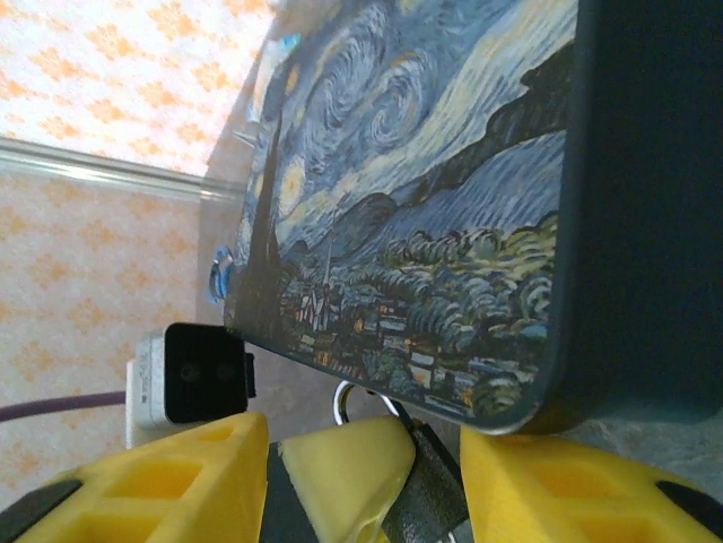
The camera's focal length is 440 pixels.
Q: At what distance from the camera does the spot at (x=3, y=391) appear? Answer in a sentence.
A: The camera is separated from the spot at (x=3, y=391) by 62.8 cm.
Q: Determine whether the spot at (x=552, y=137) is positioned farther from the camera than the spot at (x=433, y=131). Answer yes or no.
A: No.
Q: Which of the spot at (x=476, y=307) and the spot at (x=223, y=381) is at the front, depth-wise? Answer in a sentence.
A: Comparing the spot at (x=476, y=307) with the spot at (x=223, y=381), the nearer to the camera is the spot at (x=476, y=307).
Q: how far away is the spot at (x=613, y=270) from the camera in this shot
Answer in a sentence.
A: The spot at (x=613, y=270) has a depth from the camera of 6.4 cm.
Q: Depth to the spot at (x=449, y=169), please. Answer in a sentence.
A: In camera coordinates, the spot at (x=449, y=169) has a depth of 8.9 cm.
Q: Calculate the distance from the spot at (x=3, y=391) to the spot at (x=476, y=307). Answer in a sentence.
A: The distance from the spot at (x=3, y=391) to the spot at (x=476, y=307) is 79.0 cm.
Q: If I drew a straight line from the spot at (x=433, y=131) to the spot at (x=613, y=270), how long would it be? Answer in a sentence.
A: The vector from the spot at (x=433, y=131) to the spot at (x=613, y=270) has a length of 4.9 cm.
